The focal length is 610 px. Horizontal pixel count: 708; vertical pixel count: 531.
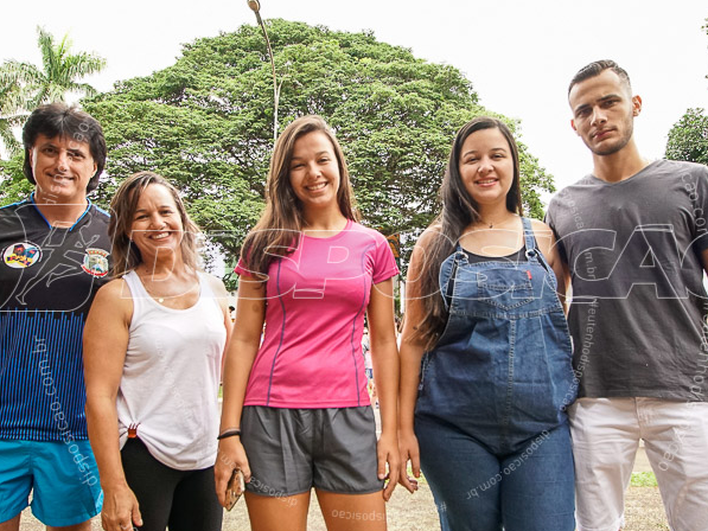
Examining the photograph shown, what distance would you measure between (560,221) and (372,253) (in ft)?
2.42

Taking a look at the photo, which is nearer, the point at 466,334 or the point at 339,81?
the point at 466,334

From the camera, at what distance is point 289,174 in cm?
216

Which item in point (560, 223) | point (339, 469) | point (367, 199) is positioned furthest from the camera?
point (367, 199)

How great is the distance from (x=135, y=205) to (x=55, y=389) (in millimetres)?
711

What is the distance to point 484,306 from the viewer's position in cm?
202

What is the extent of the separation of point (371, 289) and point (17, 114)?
61.4ft

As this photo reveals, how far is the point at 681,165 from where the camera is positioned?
220cm

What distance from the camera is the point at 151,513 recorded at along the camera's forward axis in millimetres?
1984

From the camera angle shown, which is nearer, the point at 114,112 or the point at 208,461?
the point at 208,461

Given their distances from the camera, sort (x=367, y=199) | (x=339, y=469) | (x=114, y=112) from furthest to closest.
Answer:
(x=114, y=112), (x=367, y=199), (x=339, y=469)

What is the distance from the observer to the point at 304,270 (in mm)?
2010

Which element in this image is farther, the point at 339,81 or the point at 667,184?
the point at 339,81

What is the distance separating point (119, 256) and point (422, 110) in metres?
14.1

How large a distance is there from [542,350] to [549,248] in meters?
0.41

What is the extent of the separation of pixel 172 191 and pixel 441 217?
98 centimetres

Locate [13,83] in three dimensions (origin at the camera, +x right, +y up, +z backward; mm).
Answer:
(-10842, 5775, -20285)

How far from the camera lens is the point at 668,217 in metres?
2.10

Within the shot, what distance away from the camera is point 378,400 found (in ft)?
7.01

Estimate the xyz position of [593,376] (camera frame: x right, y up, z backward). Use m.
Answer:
(0.83, -0.38, -2.07)

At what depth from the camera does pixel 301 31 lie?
19.8 m

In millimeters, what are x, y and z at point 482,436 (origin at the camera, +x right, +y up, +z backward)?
(417, -558, -1954)

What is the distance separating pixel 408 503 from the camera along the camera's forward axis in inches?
186
